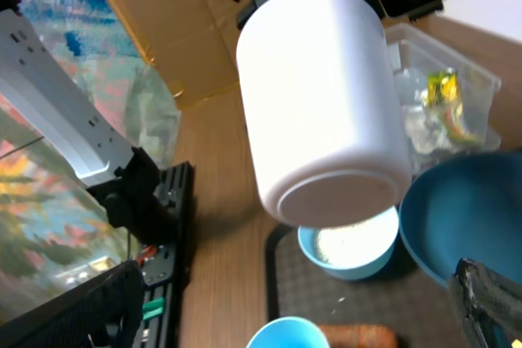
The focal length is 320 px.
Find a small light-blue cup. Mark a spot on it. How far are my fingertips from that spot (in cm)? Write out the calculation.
Where the fingertips would meet: at (291, 288), depth: about 9.5 cm
Small light-blue cup: at (291, 333), depth: about 27.7 cm
Ahead = object depth - fingertip depth = 27.7 - 9.5 = 18.2 cm
Right of the fingertips: about 0.0 cm
Down from the fingertips: about 10.7 cm
Distance = sqrt(ahead^2 + right^2 + down^2) = sqrt(18.2^2 + 0.0^2 + 10.7^2) = 21.1 cm
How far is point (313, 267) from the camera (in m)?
0.40
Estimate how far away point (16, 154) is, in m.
1.01
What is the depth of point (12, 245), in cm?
118.1
